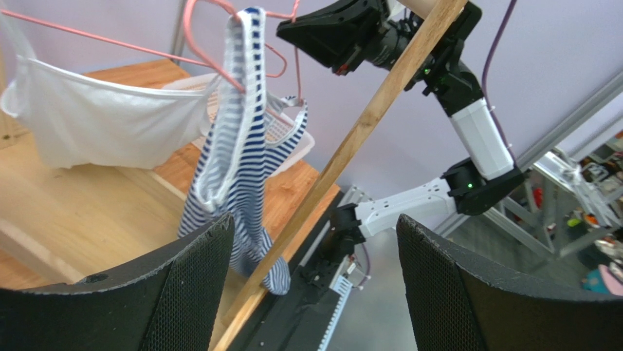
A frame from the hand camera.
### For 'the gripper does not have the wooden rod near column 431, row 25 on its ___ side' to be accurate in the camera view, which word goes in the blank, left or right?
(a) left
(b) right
(a) left

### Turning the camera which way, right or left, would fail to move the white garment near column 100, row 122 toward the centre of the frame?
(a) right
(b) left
(a) right

